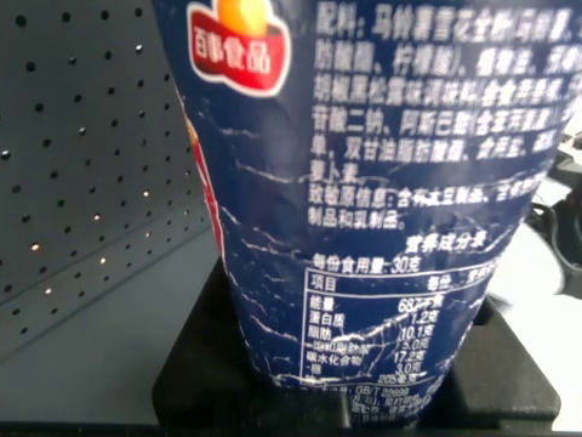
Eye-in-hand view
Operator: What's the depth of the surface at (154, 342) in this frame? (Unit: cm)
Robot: 33.7 centimeters
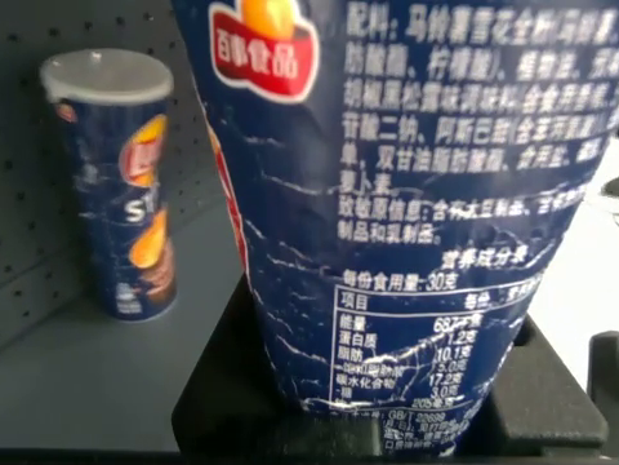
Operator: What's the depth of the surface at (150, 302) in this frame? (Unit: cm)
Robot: 33.8 centimeters
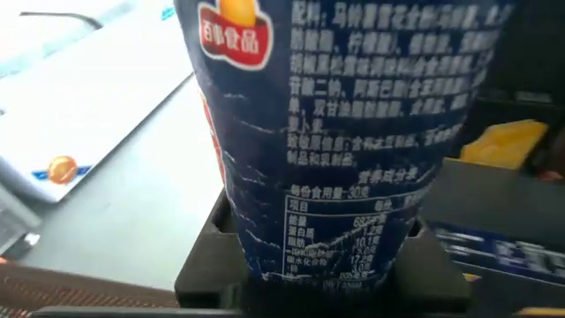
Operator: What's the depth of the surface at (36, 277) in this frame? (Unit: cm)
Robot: 38.0 centimeters
